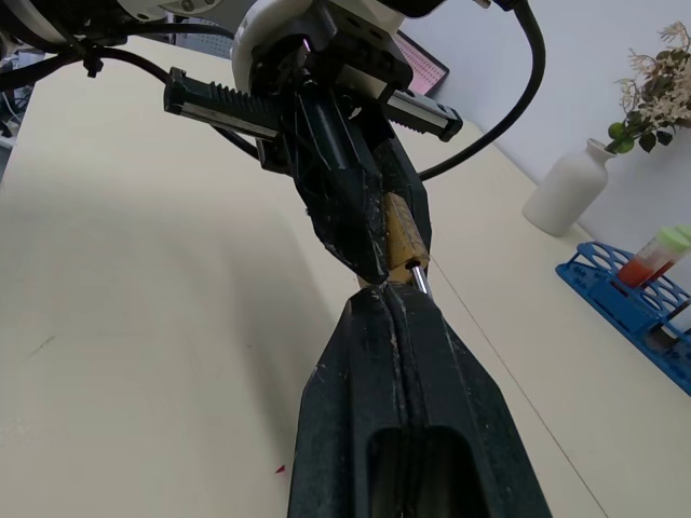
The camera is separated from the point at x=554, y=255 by 63 cm.
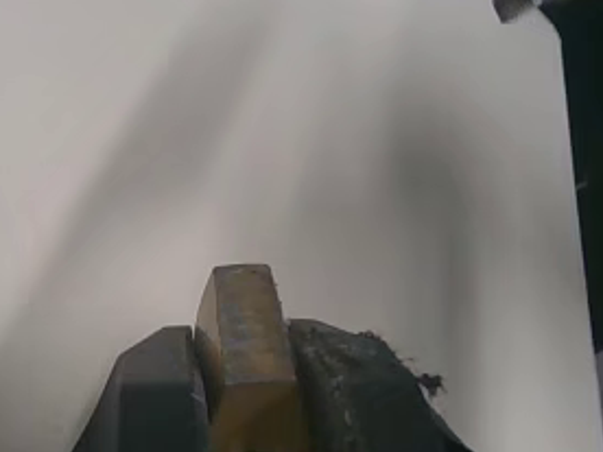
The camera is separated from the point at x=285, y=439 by 9 cm.
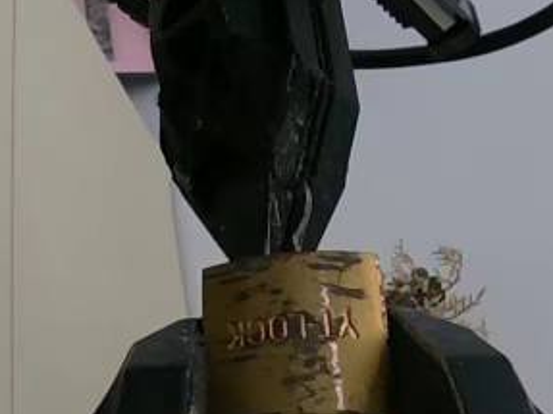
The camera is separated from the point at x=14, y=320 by 42 cm.
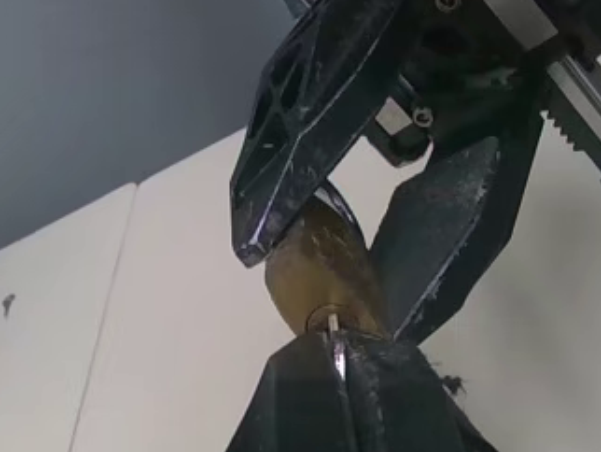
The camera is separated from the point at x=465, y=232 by 13 cm.
